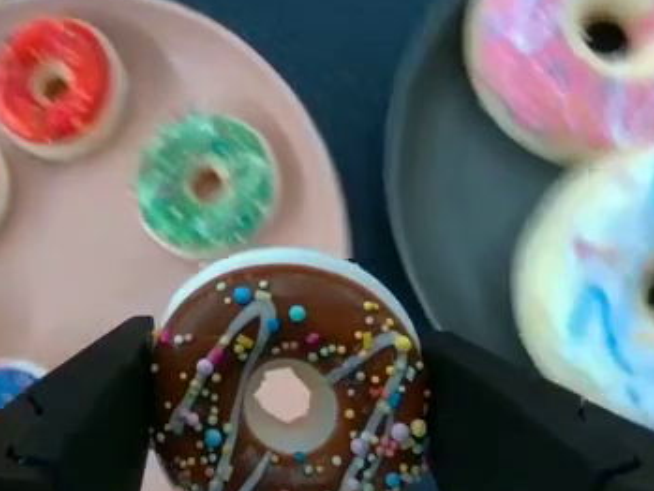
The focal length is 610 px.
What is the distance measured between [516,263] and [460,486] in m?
0.12

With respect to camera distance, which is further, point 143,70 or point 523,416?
point 143,70

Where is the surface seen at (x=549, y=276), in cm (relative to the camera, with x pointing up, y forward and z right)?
(-0.8, 17.1, 5.8)

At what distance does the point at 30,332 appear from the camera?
7.67 inches

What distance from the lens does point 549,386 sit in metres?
0.09

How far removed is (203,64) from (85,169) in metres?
0.06

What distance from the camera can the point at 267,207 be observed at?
194 millimetres

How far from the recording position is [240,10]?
23.0 cm

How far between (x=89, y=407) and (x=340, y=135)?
0.17 metres

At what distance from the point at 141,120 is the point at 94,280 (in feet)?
0.20

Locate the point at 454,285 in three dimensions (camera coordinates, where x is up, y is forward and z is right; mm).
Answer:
(-12, 191, 37)

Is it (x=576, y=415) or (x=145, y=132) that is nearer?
(x=576, y=415)

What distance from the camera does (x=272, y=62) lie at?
22.6 centimetres

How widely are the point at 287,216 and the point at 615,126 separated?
9.9cm

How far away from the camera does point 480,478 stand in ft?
0.28

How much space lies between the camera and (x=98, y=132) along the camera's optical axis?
0.652ft

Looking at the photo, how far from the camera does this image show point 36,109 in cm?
19.4

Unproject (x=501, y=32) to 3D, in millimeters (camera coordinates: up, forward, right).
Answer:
(62, 186, 50)

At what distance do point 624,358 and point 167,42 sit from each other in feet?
0.56

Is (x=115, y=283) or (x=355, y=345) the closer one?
(x=355, y=345)

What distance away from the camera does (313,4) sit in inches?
9.07
